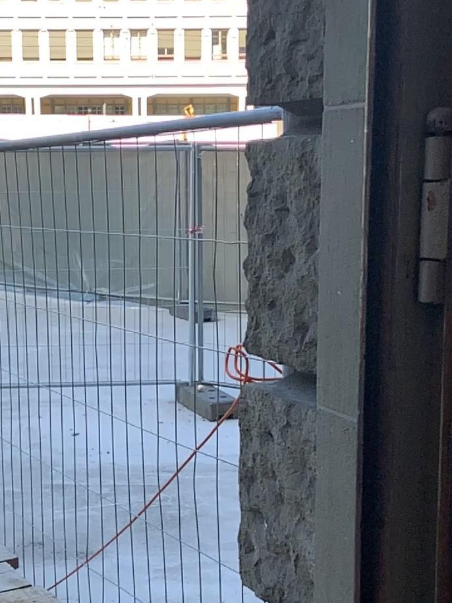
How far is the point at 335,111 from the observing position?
1674 mm

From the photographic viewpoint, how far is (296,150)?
195 centimetres

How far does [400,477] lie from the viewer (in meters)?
1.35

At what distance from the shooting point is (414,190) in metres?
1.30

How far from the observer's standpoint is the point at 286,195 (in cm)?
201

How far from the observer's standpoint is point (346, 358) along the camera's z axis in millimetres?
1680

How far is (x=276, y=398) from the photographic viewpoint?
2097mm

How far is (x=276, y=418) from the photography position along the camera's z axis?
6.82ft
